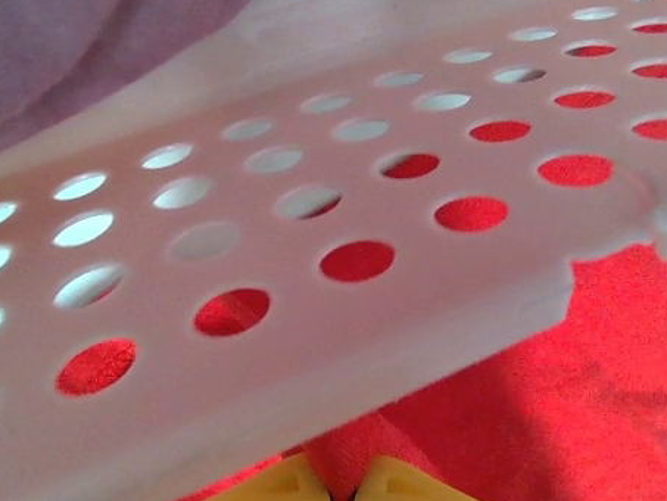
Length of the straight line joining the spot at [245, 156] and the pink basket wall at [320, 377]? Close to 5.8 cm.
Length of the straight line joining the spot at [47, 274] and the spot at [246, 53]? Close to 6.4 cm.
Length of the straight line joining the spot at [21, 366] and the spot at [220, 180]? Close to 4.5 cm.
Length of the straight line joining the spot at [127, 479] and the spot at [355, 187]? Close to 5.4 cm.
